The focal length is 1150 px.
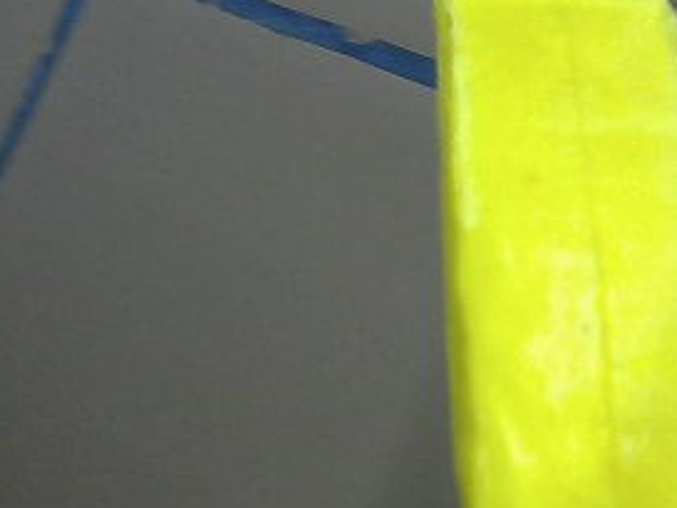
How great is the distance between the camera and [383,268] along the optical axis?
39.8cm

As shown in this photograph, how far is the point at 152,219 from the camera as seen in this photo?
1.466ft

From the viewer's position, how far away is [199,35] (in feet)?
1.482

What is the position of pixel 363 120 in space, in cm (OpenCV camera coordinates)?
(0.9, -4.8, 41.1)

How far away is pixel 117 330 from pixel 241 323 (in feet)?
0.175

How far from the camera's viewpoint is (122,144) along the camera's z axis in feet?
1.509

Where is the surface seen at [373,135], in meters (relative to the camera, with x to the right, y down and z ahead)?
(0.012, -0.042, 0.408)

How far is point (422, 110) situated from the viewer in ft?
1.314

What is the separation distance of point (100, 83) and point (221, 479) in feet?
0.544

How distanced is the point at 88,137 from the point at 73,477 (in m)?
0.129

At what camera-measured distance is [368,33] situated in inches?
16.40

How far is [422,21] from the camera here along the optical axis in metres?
0.405

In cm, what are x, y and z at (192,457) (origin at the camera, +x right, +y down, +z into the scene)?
(-5.0, 7.1, 42.1)

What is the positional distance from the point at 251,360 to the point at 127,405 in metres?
0.053

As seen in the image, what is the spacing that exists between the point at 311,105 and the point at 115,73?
9.2 cm

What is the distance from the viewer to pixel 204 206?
437mm

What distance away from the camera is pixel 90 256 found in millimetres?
458
